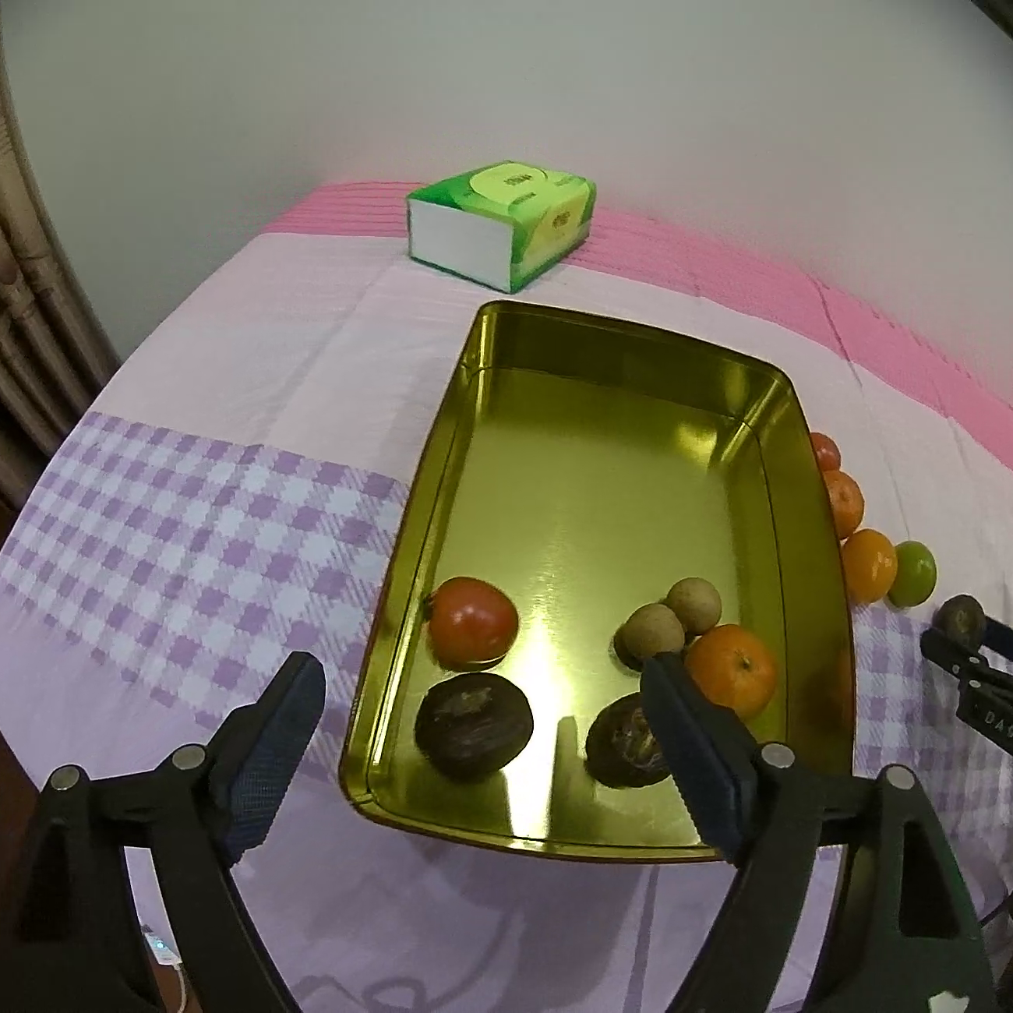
Operator: For a 2 centimetres opening, is the tomato near (474, 620) narrow enough? Yes or no?
Robot: no
Operator: Estimate the camera's range to the tomato near (474, 620).
Robot: approx. 16.6 centimetres
Operator: Range to the gold tray?
Robot: approx. 23.4 centimetres
